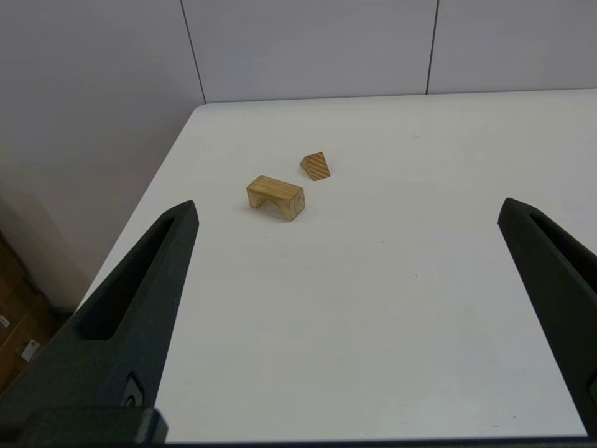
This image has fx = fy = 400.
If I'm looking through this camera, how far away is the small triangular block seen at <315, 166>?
52.1 cm
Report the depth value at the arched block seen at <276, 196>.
45.0 cm
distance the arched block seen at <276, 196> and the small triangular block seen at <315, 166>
9.5 cm
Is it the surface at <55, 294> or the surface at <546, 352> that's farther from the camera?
the surface at <55, 294>
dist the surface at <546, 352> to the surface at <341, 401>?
17.1 cm
